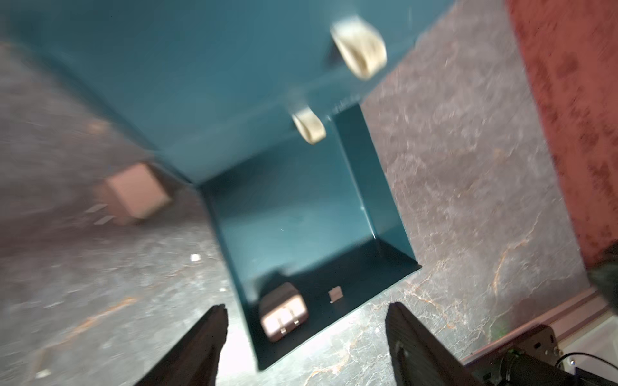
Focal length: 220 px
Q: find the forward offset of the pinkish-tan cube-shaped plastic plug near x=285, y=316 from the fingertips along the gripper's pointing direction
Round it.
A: 7 centimeters
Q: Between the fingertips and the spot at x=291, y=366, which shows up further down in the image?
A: the spot at x=291, y=366
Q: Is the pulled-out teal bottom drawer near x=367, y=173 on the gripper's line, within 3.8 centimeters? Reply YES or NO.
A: NO
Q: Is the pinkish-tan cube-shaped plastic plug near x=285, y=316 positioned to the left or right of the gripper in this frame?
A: left
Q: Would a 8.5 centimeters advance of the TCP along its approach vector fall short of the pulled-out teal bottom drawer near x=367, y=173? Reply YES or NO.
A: YES
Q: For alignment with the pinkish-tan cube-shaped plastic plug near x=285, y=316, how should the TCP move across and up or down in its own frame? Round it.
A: left: 2 centimeters, down: 10 centimeters
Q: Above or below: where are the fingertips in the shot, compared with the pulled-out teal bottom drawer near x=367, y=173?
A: below
